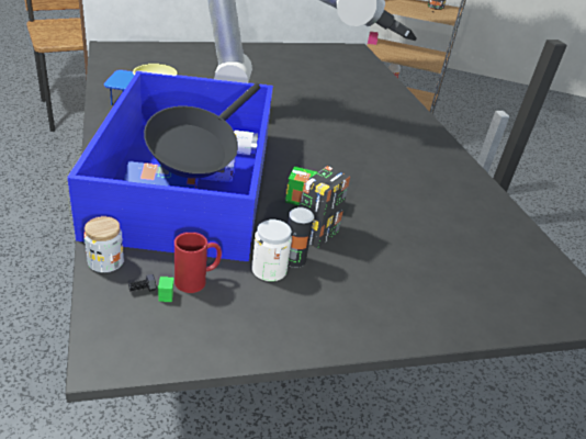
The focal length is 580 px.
### Give me the depth of the pan at (194, 138). In m, please. Roughly is fine.
1.5m

### Give me the depth of the block at (166, 289). In m, please. Roughly is fine.
1.2m

### Give me the depth of the mug at (192, 262). In m, please. Roughly is fine.
1.2m

